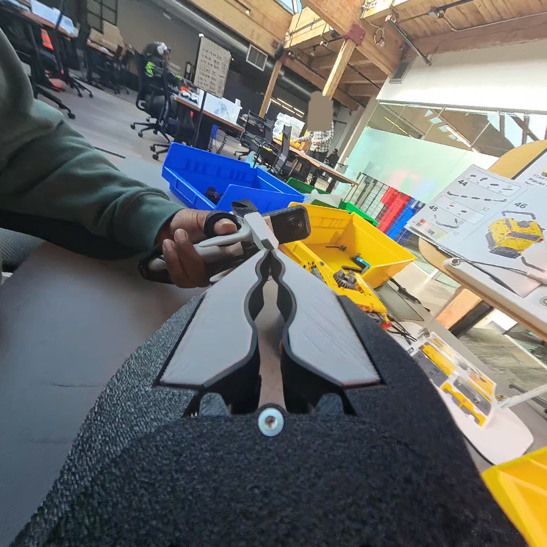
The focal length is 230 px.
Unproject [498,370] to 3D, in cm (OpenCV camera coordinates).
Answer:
(200.4, 86.1, 204.2)

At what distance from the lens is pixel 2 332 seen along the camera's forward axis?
18.5 centimetres

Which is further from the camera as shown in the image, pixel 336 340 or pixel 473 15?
pixel 473 15

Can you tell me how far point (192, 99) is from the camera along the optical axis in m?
2.85

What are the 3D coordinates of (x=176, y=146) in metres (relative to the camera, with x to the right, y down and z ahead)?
(-0.216, -0.283, 0.509)

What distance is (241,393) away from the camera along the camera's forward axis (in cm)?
7.4

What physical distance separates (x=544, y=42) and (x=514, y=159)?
16.042 ft

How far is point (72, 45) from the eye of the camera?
3707 millimetres

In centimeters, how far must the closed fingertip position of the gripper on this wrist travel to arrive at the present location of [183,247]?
11.8

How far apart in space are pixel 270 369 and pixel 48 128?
364mm

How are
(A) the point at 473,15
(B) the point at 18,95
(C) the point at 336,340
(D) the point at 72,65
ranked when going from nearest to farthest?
(C) the point at 336,340 → (B) the point at 18,95 → (A) the point at 473,15 → (D) the point at 72,65

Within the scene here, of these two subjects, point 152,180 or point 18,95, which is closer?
point 18,95

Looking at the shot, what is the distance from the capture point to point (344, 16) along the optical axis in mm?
4311

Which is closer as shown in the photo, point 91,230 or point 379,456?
point 379,456

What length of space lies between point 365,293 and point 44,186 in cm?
38.5

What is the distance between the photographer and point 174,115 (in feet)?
9.50

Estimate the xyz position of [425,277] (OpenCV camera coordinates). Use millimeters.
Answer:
(2470, 67, 3737)

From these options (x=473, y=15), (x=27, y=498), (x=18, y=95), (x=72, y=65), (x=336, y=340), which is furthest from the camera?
(x=72, y=65)

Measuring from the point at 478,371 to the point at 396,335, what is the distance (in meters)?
0.19

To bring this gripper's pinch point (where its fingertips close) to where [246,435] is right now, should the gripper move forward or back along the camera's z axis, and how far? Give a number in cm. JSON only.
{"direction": "back", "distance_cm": 10.3}

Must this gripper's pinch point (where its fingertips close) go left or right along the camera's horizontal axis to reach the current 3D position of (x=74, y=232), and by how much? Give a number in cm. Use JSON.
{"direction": "left", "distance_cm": 25.0}

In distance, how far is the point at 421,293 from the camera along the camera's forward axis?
300.7 centimetres

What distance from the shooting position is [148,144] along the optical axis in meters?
3.29

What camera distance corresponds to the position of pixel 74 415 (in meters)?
0.16

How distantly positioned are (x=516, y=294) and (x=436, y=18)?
599.9 cm

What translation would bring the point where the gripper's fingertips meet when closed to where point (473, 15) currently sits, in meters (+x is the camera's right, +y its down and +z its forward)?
(2.978, -3.824, 3.262)

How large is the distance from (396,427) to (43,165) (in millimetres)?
384
